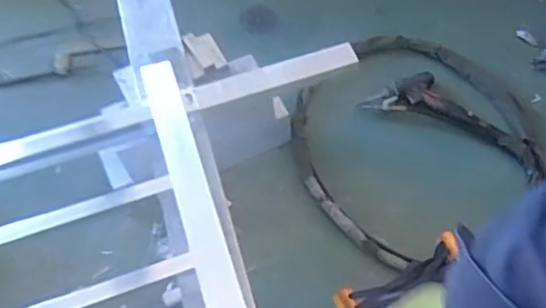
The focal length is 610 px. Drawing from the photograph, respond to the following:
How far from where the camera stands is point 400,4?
1.659 meters

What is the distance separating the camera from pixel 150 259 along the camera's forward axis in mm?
1413

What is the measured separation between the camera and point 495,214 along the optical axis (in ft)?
4.468

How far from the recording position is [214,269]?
0.866 meters

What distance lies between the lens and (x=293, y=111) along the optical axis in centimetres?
149.2

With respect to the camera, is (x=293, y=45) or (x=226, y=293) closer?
(x=226, y=293)

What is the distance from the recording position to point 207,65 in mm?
1222

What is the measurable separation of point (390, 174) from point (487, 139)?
0.264 m

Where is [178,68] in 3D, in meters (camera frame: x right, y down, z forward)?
(-0.163, -0.150, 1.093)

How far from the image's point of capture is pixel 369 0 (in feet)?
5.456

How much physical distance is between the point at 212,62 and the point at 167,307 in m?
0.514

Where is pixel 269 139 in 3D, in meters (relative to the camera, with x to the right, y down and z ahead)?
(-0.004, -0.036, 1.455)

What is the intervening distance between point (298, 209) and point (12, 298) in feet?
1.963

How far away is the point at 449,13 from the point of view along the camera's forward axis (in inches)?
64.71

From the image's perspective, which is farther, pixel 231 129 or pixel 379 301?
pixel 231 129

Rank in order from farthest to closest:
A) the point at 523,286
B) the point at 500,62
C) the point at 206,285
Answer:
the point at 500,62 → the point at 206,285 → the point at 523,286

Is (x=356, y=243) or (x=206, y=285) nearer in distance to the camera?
(x=206, y=285)

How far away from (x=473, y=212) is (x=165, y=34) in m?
0.776

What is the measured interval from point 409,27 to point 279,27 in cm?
36.6

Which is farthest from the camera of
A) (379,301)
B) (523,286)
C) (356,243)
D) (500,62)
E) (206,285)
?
(500,62)

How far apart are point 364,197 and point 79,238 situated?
2.015 ft

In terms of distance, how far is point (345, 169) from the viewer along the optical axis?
4.674 feet

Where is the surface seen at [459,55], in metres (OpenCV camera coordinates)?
(0.499, -0.262, 1.574)
